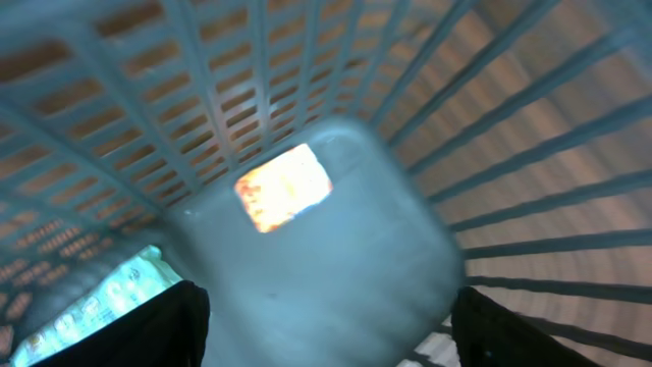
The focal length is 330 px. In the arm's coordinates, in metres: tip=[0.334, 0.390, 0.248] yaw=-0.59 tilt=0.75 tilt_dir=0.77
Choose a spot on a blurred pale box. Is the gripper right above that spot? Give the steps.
Blurred pale box: at (284, 188)
Spot straight below the gripper: (278, 285)
Error right in the image ≈ 0.001 m
Error up in the image ≈ 0.086 m
Image right, in the arm's axes = (cos(yaw), sin(yaw)) = (cos(-0.59), sin(-0.59)) = (0.831, -0.556)
Image up, in the arm's axes = (-sin(yaw), cos(yaw)) = (0.556, 0.831)
Move = error right × image right + error up × image up = 0.001 × (0.831, -0.556) + 0.086 × (0.556, 0.831) = (0.049, 0.071) m
New position = tip + move = (0.334, 0.390) + (0.049, 0.071) = (0.383, 0.461) m
Distance to move = √(0.049² + 0.071²) = 0.086 m
Lined up (within 0.02 m)? 0.086 ≥ 0.02, so no
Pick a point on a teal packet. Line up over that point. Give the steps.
Teal packet: at (92, 300)
Spot straight below the gripper: (278, 285)
Error right in the image ≈ -0.145 m
Error up in the image ≈ -0.013 m
Image right, in the arm's axes = (cos(yaw), sin(yaw)) = (cos(-0.59), sin(-0.59)) = (0.831, -0.556)
Image up, in the arm's axes = (-sin(yaw), cos(yaw)) = (0.556, 0.831)
Move = error right × image right + error up × image up = -0.145 × (0.831, -0.556) + (-0.013) × (0.556, 0.831) = (-0.128, 0.070) m
New position = tip + move = (0.334, 0.390) + (-0.128, 0.070) = (0.206, 0.460) m
Distance to move = √((-0.128)² + 0.070²) = 0.146 m
Already lined up (within 0.02 m)? 0.146 ≥ 0.02, so no
